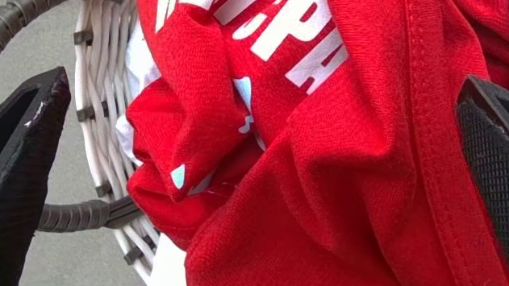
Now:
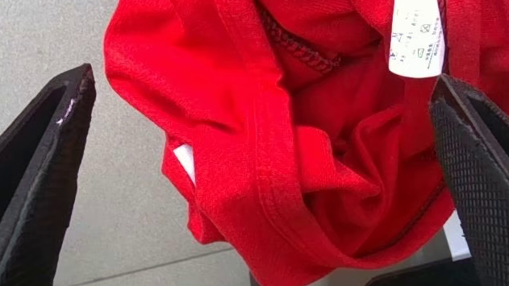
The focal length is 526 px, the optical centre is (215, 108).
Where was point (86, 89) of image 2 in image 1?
on the gripper
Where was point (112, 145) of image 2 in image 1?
out of view
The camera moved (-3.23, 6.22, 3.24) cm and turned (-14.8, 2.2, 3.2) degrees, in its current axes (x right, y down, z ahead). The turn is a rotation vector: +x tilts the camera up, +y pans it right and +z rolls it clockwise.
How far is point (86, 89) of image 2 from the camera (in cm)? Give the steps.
Match in image 1: it moves with the camera, so can't triangulate
Estimated depth ≈ 11.7 cm
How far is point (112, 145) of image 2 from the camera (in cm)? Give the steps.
Match in image 1: out of view, so can't triangulate
Estimated depth ≈ 66.1 cm
